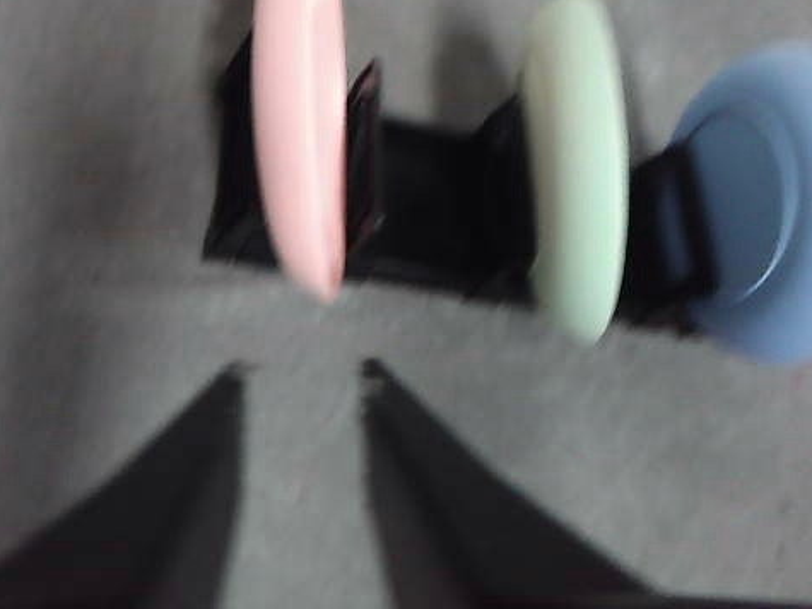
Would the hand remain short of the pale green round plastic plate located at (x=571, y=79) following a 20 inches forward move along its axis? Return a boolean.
False
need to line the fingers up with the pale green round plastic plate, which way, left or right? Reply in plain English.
Right, no doubt.
